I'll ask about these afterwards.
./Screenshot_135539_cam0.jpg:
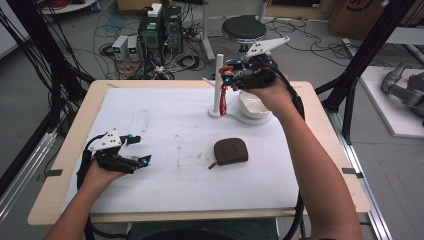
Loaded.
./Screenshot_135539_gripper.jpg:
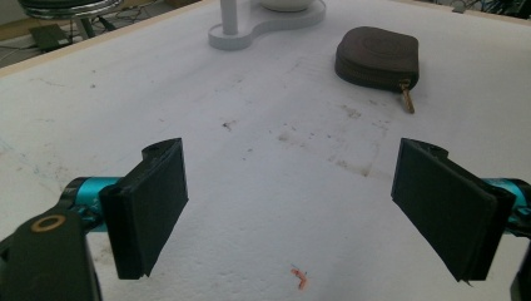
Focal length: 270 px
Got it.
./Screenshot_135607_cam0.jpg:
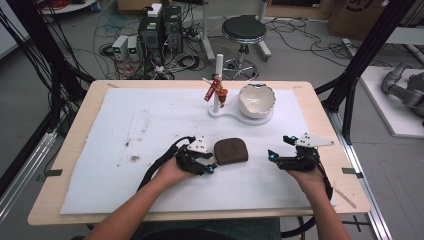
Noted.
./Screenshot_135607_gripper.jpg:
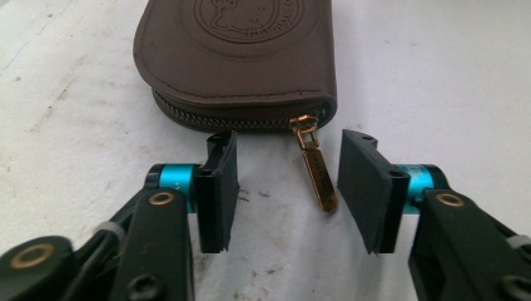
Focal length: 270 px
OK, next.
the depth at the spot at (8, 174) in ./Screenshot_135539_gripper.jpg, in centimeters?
19.0 centimeters.
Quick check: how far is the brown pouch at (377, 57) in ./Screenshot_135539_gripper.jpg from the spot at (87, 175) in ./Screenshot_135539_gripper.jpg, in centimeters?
28.4 centimeters.
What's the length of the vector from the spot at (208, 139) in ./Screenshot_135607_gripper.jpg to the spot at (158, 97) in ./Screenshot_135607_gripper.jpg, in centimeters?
4.0 centimeters.
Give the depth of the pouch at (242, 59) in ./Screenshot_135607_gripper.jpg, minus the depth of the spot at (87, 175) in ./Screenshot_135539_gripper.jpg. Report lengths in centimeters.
-8.4 centimeters.
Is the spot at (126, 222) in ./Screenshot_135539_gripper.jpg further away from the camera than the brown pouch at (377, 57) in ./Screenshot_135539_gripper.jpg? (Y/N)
N.
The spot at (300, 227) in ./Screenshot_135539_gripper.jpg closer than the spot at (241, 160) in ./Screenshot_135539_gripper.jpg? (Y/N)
Y.
